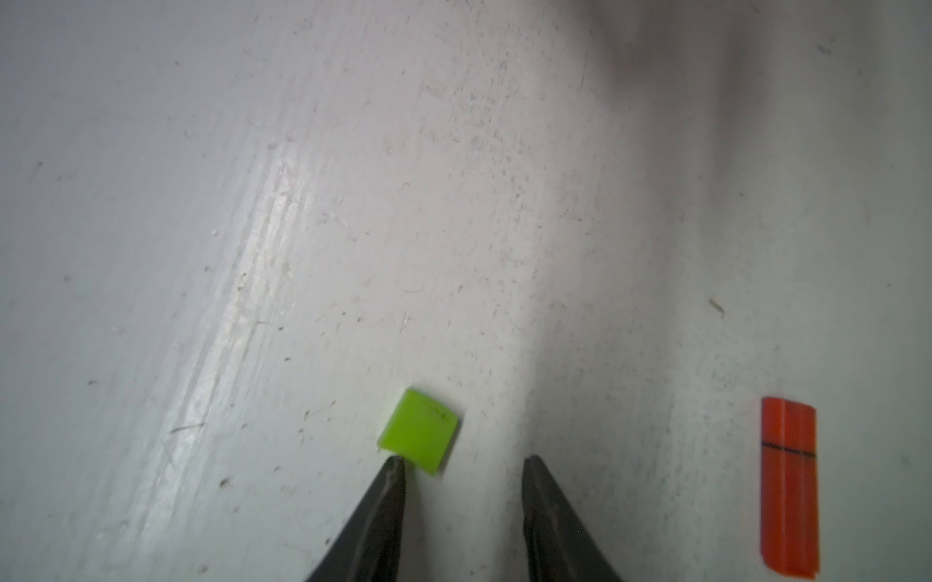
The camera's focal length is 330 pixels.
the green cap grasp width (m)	0.020
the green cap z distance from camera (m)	0.098
